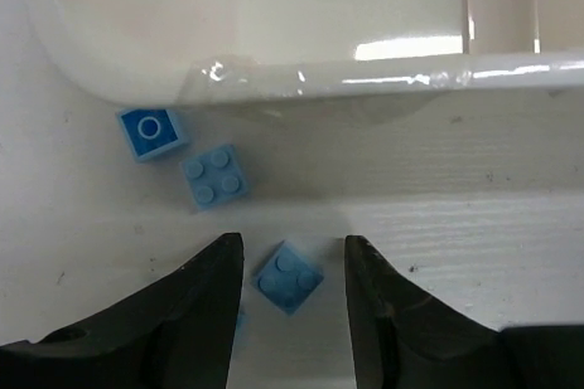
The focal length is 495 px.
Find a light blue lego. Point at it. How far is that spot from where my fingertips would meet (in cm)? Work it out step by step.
Where the fingertips would meet: pixel (299, 246), depth ≈ 14.9 cm
Light blue lego: pixel (288, 277), depth ≈ 15.0 cm
Forward = object depth - fingertip depth = 15.0 - 14.9 = 0.1 cm
Right of the fingertips ≈ -0.3 cm
Down from the fingertips ≈ 1.0 cm
Straight-line distance = sqrt(forward^2 + right^2 + down^2) = sqrt(0.1^2 + (-0.3)^2 + 1.0^2) = 1.0 cm
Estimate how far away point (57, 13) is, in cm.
6.2
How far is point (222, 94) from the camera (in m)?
0.062
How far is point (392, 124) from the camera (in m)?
0.153
